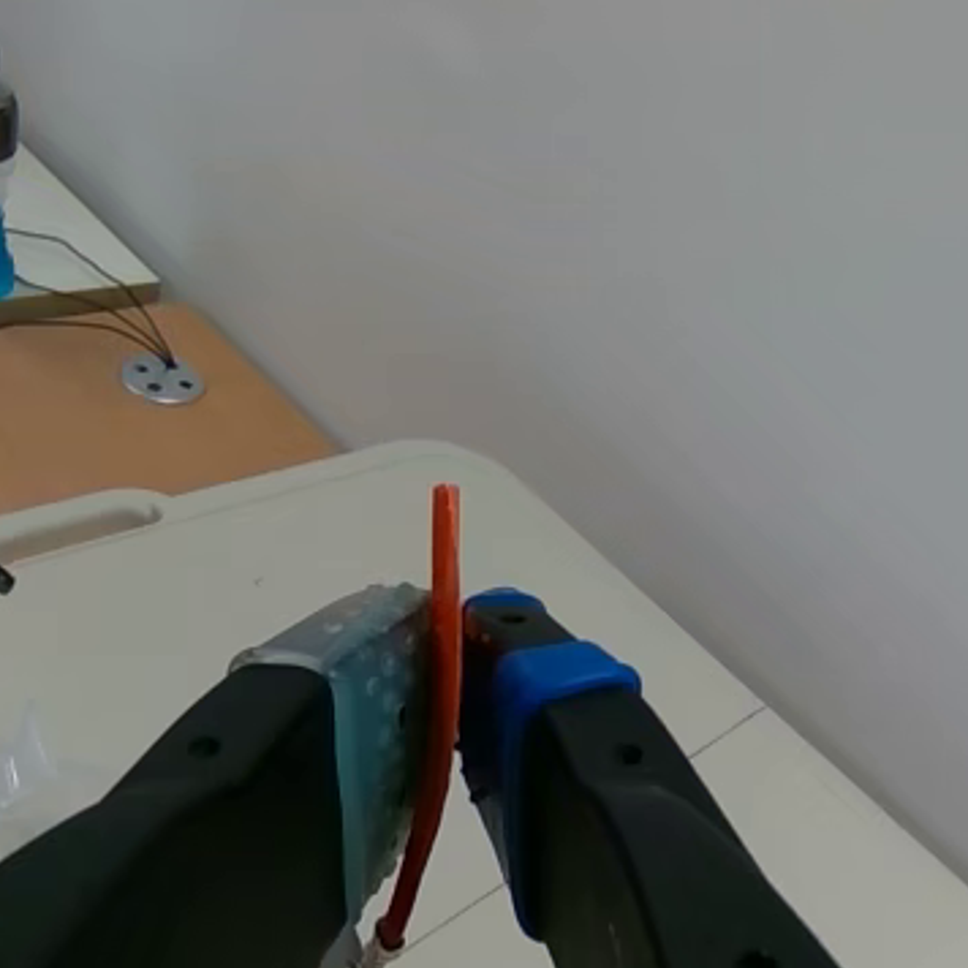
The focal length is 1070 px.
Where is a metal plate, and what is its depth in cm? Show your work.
Pixel: (159, 382)
Endpoints: (120, 368), (201, 392)
Size in pixels = √((201 - 120)² + (392 - 368)²) = 84 px
Actual size ≈ 7.6 cm
Distance from the camera = focal length · actual size / size in pixels = 1070 · 7.6 / 84 = 96.8 cm
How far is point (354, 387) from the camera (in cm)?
96.4
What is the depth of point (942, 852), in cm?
71.3
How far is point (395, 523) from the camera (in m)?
0.609
